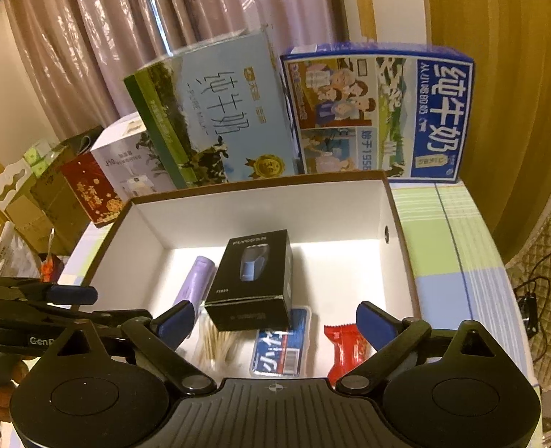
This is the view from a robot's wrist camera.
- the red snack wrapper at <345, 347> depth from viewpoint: 24.2 centimeters
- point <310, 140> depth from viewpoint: 40.8 centimeters
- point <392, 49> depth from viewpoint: 28.4 centimeters
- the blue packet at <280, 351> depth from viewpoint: 25.0 centimeters
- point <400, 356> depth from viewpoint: 6.5 centimeters
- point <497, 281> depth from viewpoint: 26.6 centimeters
